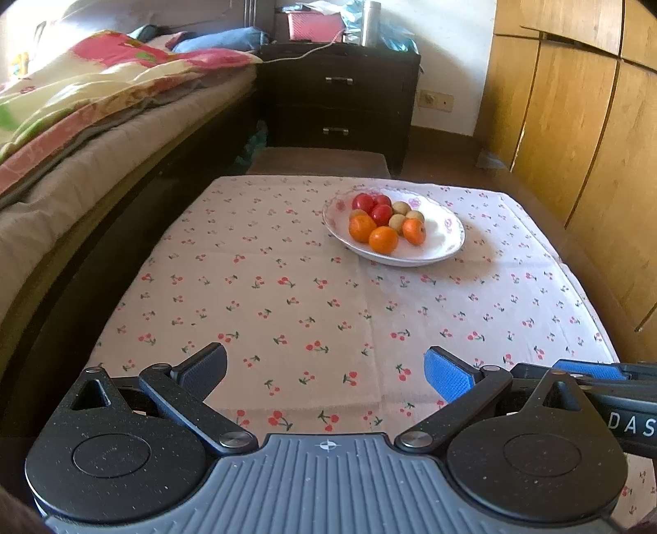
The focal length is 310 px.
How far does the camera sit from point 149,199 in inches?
14.48

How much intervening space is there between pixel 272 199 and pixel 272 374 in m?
0.306

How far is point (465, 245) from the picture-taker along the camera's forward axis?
392 millimetres

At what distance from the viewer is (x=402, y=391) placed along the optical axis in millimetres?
234

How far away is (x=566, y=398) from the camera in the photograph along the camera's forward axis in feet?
0.224

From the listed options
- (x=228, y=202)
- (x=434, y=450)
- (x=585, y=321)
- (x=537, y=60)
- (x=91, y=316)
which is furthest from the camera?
(x=537, y=60)

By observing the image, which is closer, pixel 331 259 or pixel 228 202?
pixel 331 259

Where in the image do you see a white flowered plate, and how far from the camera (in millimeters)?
(444, 242), 373 millimeters

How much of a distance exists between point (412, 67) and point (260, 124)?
0.570 m

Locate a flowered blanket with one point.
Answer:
(82,95)

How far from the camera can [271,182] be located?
50.6 cm

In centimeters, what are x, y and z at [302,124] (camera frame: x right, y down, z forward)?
(-8.9, -55.2, 100.6)

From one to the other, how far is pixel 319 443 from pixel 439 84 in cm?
158.5

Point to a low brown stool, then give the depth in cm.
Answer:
(320, 162), 58.3 cm

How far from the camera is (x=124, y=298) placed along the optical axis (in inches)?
10.94

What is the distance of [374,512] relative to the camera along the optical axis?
4.1 cm

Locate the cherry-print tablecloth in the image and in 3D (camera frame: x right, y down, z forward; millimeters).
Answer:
(311, 296), at (-16, 18, 310)

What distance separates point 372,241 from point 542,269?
10.02 inches

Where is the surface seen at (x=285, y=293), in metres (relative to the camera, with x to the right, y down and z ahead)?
(-0.043, 0.015, 0.310)

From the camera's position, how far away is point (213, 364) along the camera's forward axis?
12.0 centimetres

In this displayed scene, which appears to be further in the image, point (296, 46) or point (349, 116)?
point (349, 116)
